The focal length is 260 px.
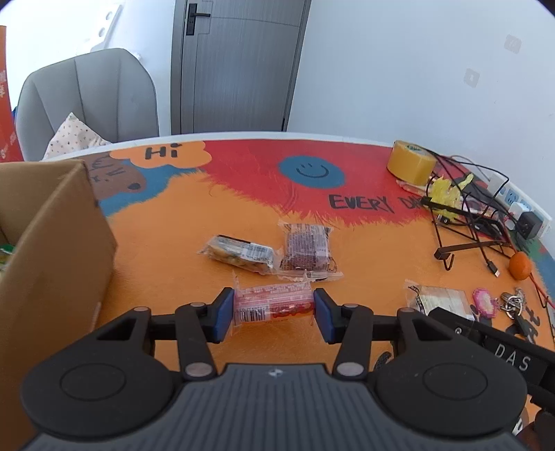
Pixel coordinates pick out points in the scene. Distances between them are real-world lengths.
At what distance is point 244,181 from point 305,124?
1488 millimetres

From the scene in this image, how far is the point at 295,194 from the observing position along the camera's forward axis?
30.2cm

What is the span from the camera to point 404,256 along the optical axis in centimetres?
25.2

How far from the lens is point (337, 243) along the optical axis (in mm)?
251

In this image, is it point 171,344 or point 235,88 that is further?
point 235,88

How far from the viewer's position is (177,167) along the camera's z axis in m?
0.315

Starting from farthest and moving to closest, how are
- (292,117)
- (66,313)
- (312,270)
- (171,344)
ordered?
(292,117) > (312,270) > (171,344) > (66,313)

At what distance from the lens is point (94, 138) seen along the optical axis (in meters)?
0.603

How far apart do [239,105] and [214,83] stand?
255 millimetres

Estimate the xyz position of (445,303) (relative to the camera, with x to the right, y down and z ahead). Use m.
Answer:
(0.132, 0.055, 0.162)

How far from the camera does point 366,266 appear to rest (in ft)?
0.766

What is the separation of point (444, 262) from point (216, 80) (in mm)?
1746

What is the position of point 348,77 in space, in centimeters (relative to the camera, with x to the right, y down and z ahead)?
(37.1, -77.5, 108.2)

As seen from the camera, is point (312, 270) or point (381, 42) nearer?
point (312, 270)

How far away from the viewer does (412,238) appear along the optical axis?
277mm

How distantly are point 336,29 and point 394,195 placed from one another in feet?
4.259

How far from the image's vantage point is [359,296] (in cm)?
20.7

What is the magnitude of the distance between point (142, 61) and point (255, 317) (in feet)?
5.871

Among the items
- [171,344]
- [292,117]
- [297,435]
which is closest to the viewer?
[297,435]

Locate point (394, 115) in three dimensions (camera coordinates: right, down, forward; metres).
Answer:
(0.473, -0.459, 0.862)

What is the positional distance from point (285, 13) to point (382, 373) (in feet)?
6.316

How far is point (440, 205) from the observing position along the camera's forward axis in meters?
0.319

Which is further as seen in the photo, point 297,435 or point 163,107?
point 163,107
